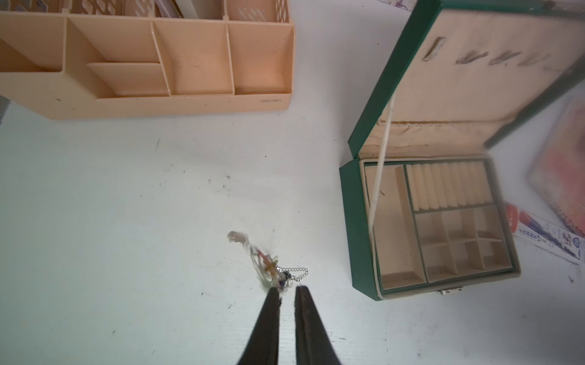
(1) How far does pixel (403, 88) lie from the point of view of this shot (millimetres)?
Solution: 225 millimetres.
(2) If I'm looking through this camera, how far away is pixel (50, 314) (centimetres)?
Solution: 23.8 centimetres.
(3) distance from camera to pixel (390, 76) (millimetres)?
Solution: 205 millimetres.
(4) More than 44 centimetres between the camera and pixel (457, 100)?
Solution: No.
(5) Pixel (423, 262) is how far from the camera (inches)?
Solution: 10.6 inches.
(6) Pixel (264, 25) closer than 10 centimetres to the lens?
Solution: No.
